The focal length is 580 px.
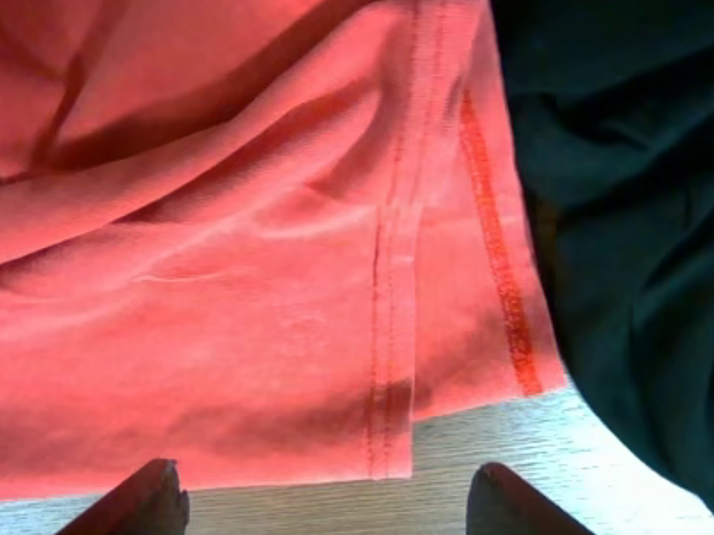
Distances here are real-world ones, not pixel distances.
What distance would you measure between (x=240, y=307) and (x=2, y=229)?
0.258 ft

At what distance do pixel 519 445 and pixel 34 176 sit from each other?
0.644 feet

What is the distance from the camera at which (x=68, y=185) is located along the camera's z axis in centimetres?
16.6

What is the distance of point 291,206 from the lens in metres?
0.177

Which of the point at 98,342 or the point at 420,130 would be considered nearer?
the point at 420,130

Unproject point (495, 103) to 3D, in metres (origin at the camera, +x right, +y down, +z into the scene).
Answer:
(0.037, -0.044, 0.156)

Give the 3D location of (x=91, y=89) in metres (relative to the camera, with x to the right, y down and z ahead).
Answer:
(-0.080, -0.054, 0.170)

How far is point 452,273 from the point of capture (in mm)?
195

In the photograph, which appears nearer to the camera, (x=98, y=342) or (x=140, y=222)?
(x=140, y=222)

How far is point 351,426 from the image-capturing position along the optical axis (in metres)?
0.211

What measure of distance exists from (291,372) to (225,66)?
109mm

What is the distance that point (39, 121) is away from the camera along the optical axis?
0.177m

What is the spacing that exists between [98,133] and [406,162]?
9.5cm

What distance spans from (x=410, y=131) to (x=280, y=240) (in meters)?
0.059

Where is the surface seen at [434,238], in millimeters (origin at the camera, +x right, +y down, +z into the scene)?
(25, -9, 191)

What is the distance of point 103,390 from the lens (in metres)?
0.216

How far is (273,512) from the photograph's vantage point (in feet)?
0.781

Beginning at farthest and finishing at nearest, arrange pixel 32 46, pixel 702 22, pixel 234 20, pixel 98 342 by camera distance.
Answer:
pixel 98 342, pixel 32 46, pixel 234 20, pixel 702 22

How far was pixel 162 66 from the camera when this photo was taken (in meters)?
0.165

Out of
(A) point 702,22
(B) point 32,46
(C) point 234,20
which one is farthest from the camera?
(B) point 32,46

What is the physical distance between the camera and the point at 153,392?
0.216 m

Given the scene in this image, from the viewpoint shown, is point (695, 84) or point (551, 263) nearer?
point (695, 84)

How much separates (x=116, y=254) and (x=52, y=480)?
0.389 feet
